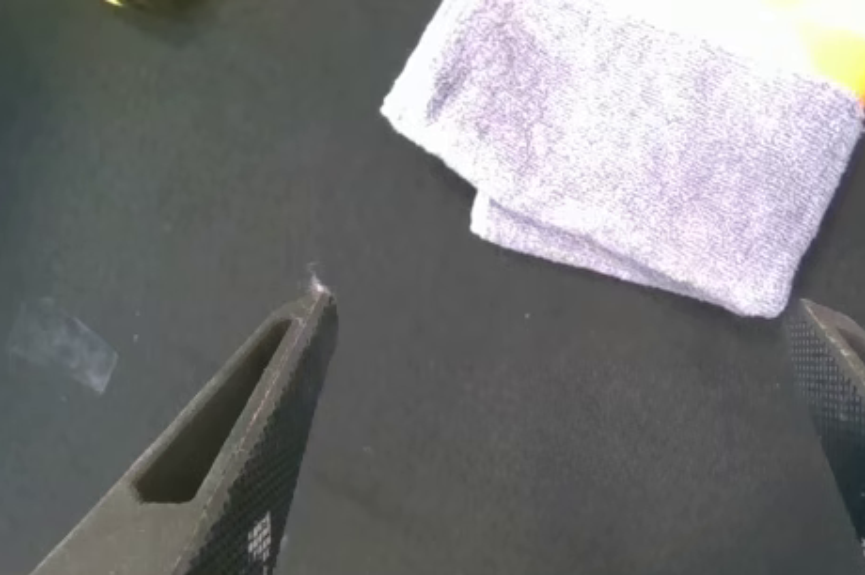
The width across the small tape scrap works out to 2.8 centimeters.
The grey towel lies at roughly 23.4 centimeters from the camera.
